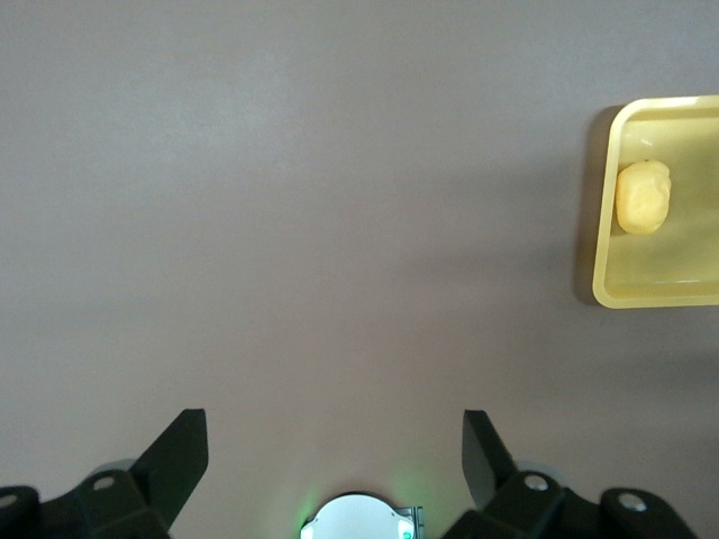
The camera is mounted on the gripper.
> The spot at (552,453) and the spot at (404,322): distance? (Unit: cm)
31.3 cm
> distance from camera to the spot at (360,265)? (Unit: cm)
58.9 cm
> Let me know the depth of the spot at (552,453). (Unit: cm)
66.0 cm
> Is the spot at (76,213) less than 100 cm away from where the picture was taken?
yes
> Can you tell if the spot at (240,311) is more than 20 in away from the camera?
yes
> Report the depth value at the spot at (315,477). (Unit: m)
0.684 m
